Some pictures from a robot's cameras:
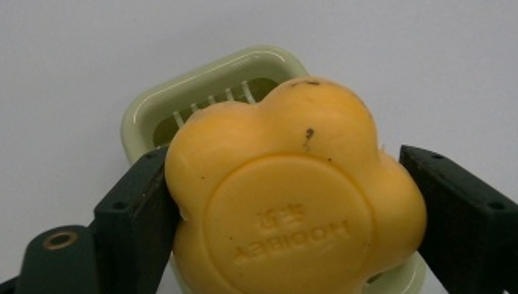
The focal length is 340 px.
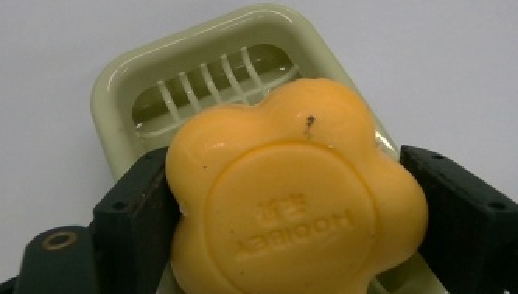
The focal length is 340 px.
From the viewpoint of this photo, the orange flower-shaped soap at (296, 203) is 2.7 in away.
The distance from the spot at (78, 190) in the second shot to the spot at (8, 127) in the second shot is 1.7 in.
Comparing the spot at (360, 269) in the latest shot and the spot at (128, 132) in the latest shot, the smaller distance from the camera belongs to the spot at (360, 269) in the latest shot.
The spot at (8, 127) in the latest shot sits 5.5 in from the camera.
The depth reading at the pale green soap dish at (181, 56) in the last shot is 4.9 in.
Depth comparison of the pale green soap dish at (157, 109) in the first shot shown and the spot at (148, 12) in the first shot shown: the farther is the spot at (148, 12) in the first shot shown.
